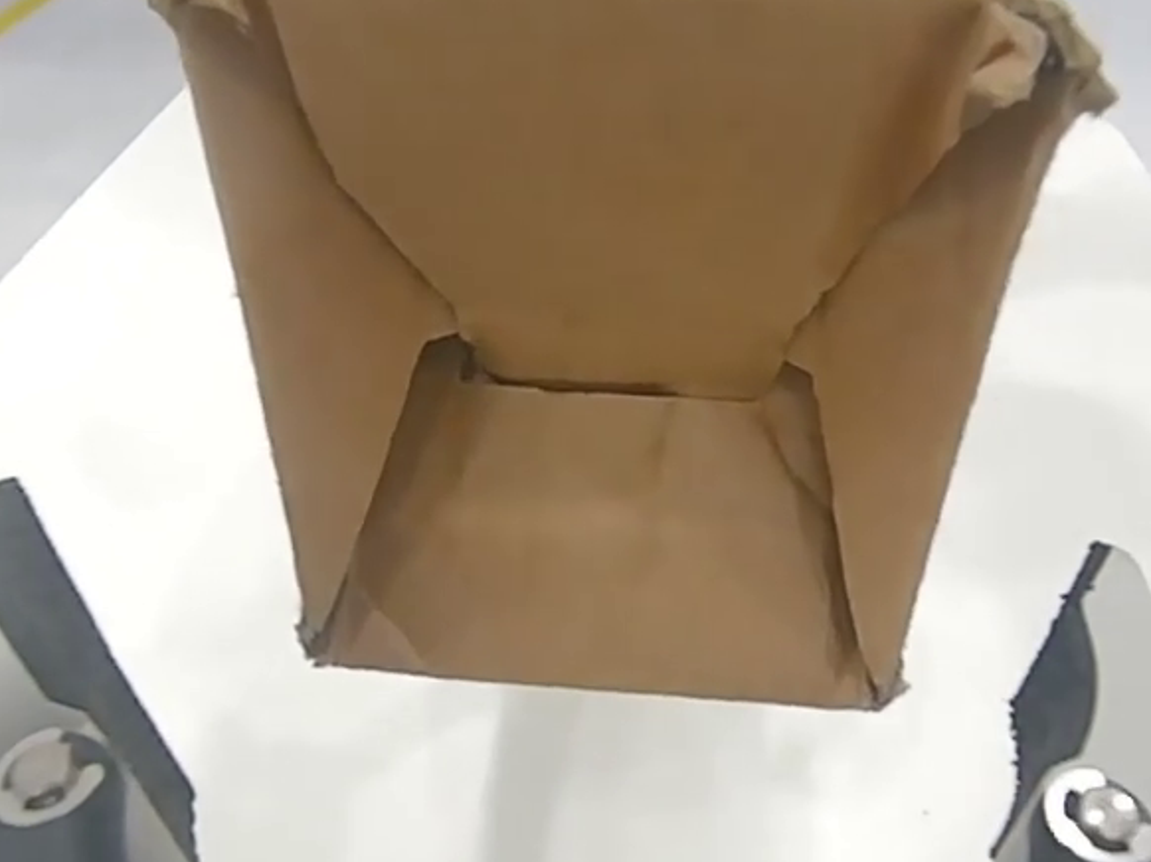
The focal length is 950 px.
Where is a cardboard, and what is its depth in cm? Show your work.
Pixel: (625, 228)
Edge pixels: (231, 252), (996, 310)
Apparent size = sqrt((996 - 231)**2 + (310 - 252)**2) = 767 px
Actual size ~ 7.3 cm
Depth = focal length * actual size / apparent size = 950 * 7.3 / 767 = 9.0 cm
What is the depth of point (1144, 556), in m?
0.335
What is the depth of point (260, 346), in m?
0.097
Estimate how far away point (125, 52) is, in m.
2.196
